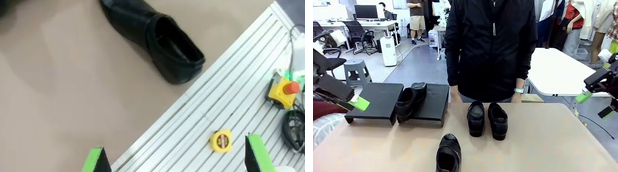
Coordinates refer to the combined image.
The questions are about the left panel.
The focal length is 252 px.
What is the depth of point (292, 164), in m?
0.746
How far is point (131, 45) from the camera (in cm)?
50.6
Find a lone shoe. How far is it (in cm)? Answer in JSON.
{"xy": [152, 33], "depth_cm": 42.8}
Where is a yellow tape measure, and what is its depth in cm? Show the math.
Position in the image: (221, 142)
Edges: (220, 130), (220, 152)
Size in pixels = 152 - 130 = 22 px
True size: about 6.0 cm
Depth = focal length * true size / size in pixels = 252 * 6.0 / 22 = 68.7 cm
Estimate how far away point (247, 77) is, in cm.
75.9
